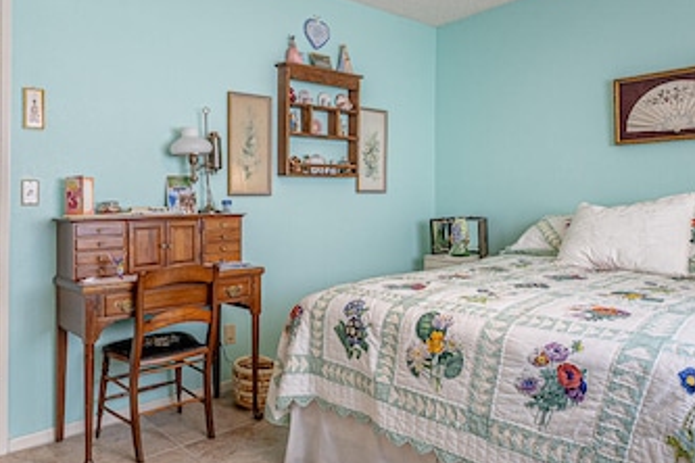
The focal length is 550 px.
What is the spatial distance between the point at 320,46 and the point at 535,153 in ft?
5.44

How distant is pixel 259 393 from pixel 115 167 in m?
1.41

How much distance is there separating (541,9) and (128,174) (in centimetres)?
290

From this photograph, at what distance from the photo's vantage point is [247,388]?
3.00 m

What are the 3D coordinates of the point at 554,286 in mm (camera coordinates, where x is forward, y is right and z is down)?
(2307, 848, 218)

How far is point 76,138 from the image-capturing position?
8.66ft

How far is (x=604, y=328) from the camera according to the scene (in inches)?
64.7

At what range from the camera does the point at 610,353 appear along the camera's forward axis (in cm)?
152

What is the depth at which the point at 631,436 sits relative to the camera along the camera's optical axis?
1443mm

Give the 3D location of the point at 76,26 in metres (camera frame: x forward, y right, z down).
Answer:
(2.59, -1.33, -1.01)

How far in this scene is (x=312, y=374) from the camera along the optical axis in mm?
2244

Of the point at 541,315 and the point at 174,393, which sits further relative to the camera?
the point at 174,393

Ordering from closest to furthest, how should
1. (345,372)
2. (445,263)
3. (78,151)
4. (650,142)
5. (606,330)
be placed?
(606,330) → (345,372) → (78,151) → (650,142) → (445,263)

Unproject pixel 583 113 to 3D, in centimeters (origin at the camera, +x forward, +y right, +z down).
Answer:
(358, 154, -78)

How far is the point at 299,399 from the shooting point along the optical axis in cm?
224

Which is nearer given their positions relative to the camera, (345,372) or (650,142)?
(345,372)

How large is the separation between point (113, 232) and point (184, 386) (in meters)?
1.07

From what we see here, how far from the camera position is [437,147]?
4462mm

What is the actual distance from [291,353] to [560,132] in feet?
8.14

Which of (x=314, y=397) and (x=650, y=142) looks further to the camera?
(x=650, y=142)

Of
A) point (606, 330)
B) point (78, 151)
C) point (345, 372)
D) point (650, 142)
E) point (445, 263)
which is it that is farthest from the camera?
point (445, 263)

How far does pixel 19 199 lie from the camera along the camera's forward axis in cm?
249

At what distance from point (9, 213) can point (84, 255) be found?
15.3 inches
